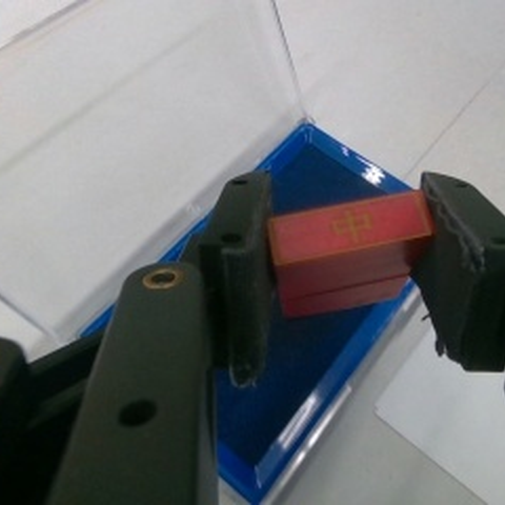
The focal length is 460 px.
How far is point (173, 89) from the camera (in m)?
0.232
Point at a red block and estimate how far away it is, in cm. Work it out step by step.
Pixel: (348, 251)
Edge pixels: (273, 269), (431, 239)
Span in the image = sqrt((431 - 273)**2 + (269 - 239)**2) = 161 px
Actual span ~ 3.6 cm
Depth = focal length * actual span / span in the image = 460 * 3.6 / 161 = 10.3 cm
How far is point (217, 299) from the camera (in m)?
0.083
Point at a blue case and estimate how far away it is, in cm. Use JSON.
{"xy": [310, 365], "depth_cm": 16.0}
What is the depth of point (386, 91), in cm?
24.4
